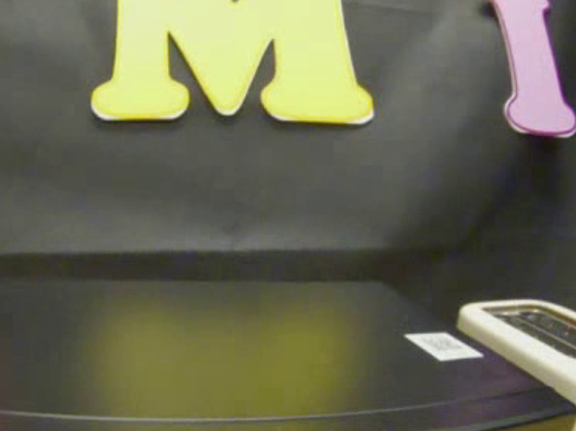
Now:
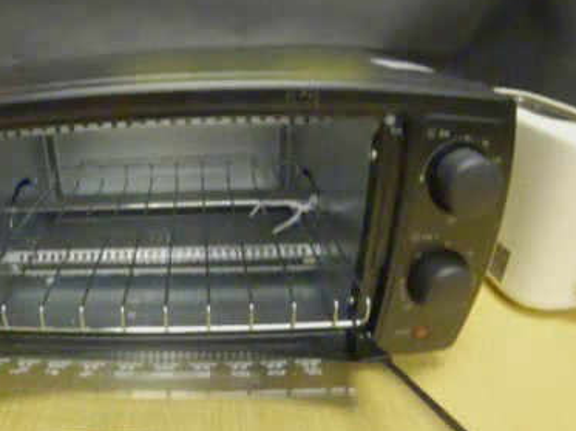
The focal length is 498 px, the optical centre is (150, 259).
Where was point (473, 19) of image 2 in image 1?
[477, 206]
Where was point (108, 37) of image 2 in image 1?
[86, 228]
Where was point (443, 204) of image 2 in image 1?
out of view
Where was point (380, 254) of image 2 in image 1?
out of view
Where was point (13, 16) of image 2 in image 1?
out of view
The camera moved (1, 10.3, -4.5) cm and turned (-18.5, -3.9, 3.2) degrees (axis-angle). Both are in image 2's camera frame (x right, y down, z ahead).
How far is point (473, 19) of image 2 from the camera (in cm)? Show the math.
In image 1: (477, 206)
Lens distortion: too large to triangulate
Depth ≈ 48.9 cm
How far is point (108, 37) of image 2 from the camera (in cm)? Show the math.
In image 1: (86, 228)
Lens distortion: too large to triangulate
Depth ≈ 54.0 cm
